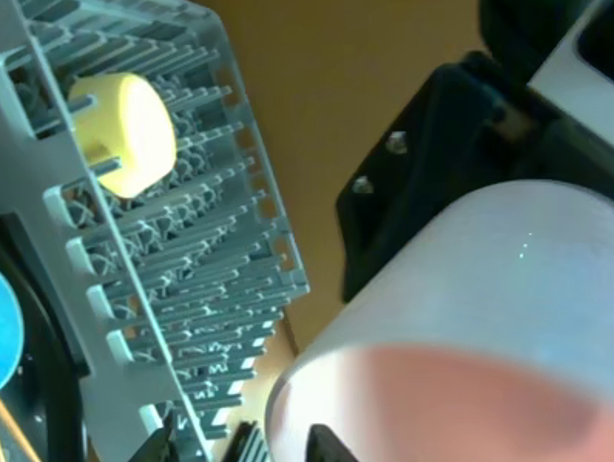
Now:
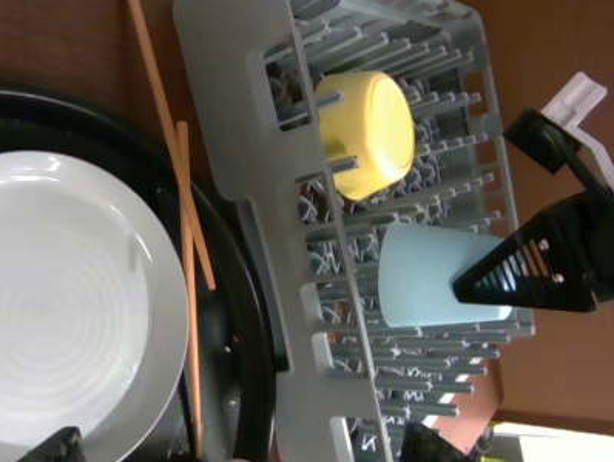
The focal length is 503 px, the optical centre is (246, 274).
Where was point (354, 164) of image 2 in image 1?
[117, 165]
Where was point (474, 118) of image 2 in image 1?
[229, 108]
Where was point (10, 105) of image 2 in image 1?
out of view
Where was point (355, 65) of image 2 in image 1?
[108, 66]
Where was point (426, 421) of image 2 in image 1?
[234, 388]
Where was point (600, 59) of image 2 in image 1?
[320, 53]
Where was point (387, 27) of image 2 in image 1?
[133, 27]
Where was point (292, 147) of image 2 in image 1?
[51, 155]
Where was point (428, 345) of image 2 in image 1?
[220, 320]
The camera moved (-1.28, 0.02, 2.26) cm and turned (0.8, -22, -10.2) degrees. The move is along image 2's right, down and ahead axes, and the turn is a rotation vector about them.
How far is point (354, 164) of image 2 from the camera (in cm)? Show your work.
Match in image 1: (117, 165)
Lens distortion: small
With the camera's turn undone = (117, 165) rotated by (-0.8, 22, 10.2) degrees = (333, 170)
Parallax in x = 333 - 354 = -21 px
Pixels from centre = 333 - 246 = 87 px
Depth = (focal length * move right - pixels from centre * move ahead) / parallax = (503 * (-1.28) - 87 * 2.26) / (-21) = (-643.84 - 196.62) / (-21) = -840.46 / (-21) = 40.0 cm
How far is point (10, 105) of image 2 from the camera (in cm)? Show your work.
Match in image 1: out of view, so can't triangulate
Depth: about 28.2 cm
